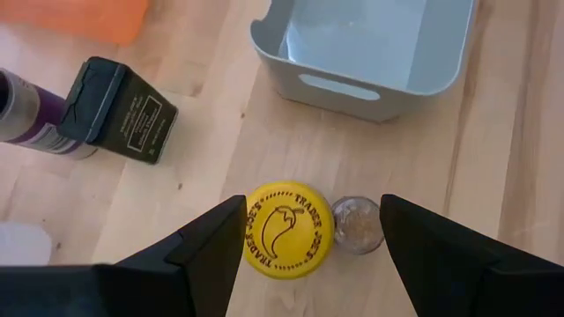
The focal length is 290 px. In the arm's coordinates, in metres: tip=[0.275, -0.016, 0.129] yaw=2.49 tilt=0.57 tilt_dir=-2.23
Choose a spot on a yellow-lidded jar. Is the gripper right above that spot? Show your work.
Yellow-lidded jar: at (286, 230)
Where the gripper would land: (305, 213)
Error right in the picture ≈ -0.009 m
Error up in the picture ≈ -0.008 m
Picture right, in the arm's axes = (cos(yaw), sin(yaw)) = (cos(2.49), sin(2.49)) = (-0.795, 0.606)
Picture up, in the arm's axes = (-sin(yaw), cos(yaw)) = (-0.606, -0.795)
Move = error right · picture right + error up · picture up = -0.009 · (-0.795, 0.606) + (-0.008) · (-0.606, -0.795) = (0.012, 0.001) m
Target = tip + move = (0.275, -0.016) + (0.012, 0.001) = (0.287, -0.015) m
Distance to move = √(0.012² + 0.001²) = 0.012 m
Lined up (within 0.02 m)? 0.012 < 0.02, so yes
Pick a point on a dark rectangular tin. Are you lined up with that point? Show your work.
Dark rectangular tin: at (122, 109)
Where the gripper would land: (305, 213)
Error right in the picture ≈ -0.118 m
Error up in the picture ≈ 0.069 m
Picture right, in the arm's axes = (cos(yaw), sin(yaw)) = (cos(2.49), sin(2.49)) = (-0.795, 0.606)
Picture up, in the arm's axes = (-sin(yaw), cos(yaw)) = (-0.606, -0.795)
Move = error right · picture right + error up · picture up = -0.118 · (-0.795, 0.606) + 0.069 · (-0.606, -0.795) = (0.052, -0.126) m
Target = tip + move = (0.275, -0.016) + (0.052, -0.126) = (0.327, -0.142) m
Distance to move = √(0.052² + (-0.126)²) = 0.136 m
Lined up (within 0.02 m)? 0.136 ≥ 0.02, so no
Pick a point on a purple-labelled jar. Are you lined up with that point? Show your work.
Purple-labelled jar: at (32, 120)
Where the gripper would land: (305, 213)
Error right in the picture ≈ -0.181 m
Error up in the picture ≈ 0.063 m
Picture right, in the arm's axes = (cos(yaw), sin(yaw)) = (cos(2.49), sin(2.49)) = (-0.795, 0.606)
Picture up, in the arm's axes = (-sin(yaw), cos(yaw)) = (-0.606, -0.795)
Move = error right · picture right + error up · picture up = -0.181 · (-0.795, 0.606) + 0.063 · (-0.606, -0.795) = (0.106, -0.160) m
Target = tip + move = (0.275, -0.016) + (0.106, -0.160) = (0.381, -0.176) m
Distance to move = √(0.106² + (-0.160)²) = 0.192 m
Lined up (within 0.02 m)? 0.192 ≥ 0.02, so no
